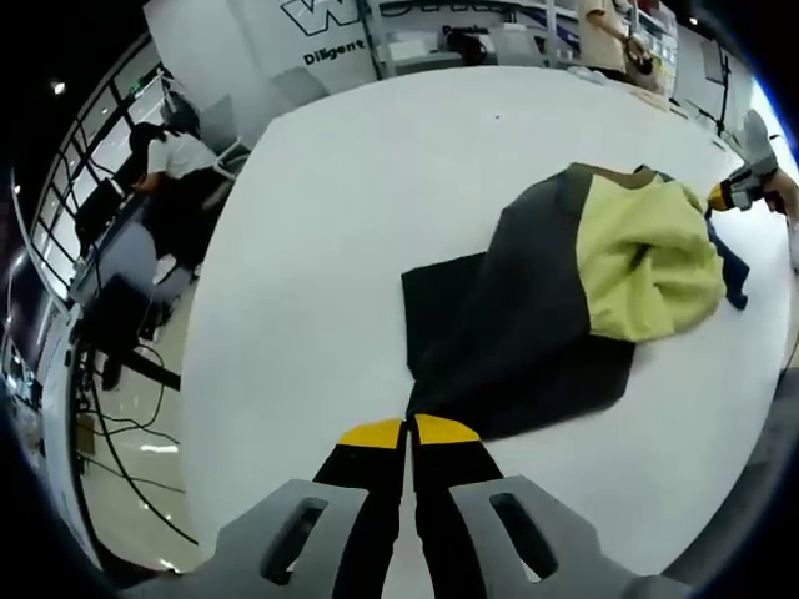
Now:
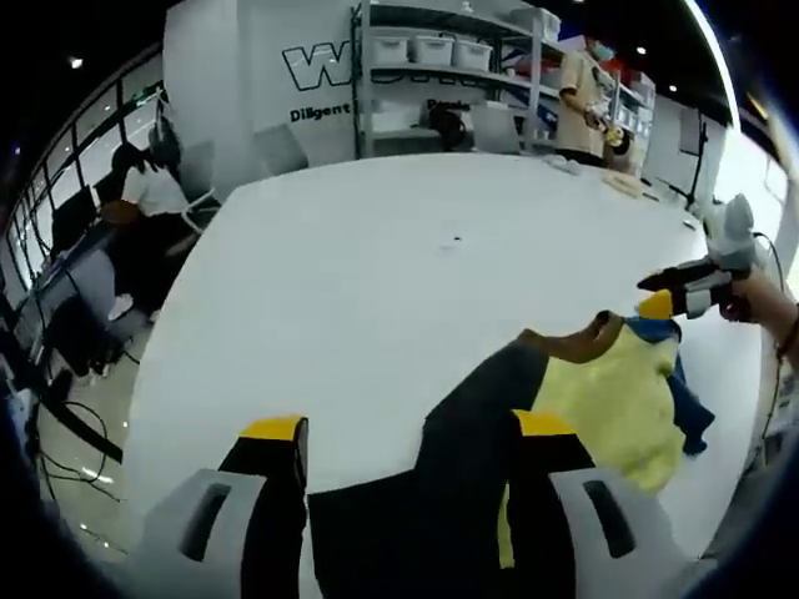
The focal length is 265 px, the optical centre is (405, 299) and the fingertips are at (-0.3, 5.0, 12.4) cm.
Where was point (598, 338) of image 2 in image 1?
[636, 175]
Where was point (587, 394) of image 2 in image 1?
[629, 216]
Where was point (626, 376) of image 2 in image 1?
[662, 210]
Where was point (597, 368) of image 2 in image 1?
[637, 196]
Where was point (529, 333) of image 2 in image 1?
[573, 166]
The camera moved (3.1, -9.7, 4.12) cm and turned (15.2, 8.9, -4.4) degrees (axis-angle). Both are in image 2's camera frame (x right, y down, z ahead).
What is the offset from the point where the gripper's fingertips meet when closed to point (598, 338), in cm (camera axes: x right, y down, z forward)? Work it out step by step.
Same point in image 1: (636, 175)
Lens distortion: too large to triangulate
Depth ≈ 22.5 cm
Right of the camera ≈ 20.5 cm
Down from the camera ≈ 4.2 cm
From the fingertips = (right, down, depth) - fingertips = (20.5, 4.2, 22.5) - (-0.3, 5.0, 12.4) = (20.8, -0.8, 10.1) cm
Between the fingers? no
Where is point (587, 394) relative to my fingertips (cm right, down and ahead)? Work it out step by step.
Same point in image 1: (629, 216)
Lens distortion: too large to triangulate
Depth ≈ 18.7 cm
Right of the camera ≈ 16.4 cm
Down from the camera ≈ 8.7 cm
From the fingertips = (right, down, depth) - fingertips = (16.4, 8.7, 18.7) - (-0.3, 5.0, 12.4) = (16.7, 3.7, 6.3) cm
Between the fingers? no
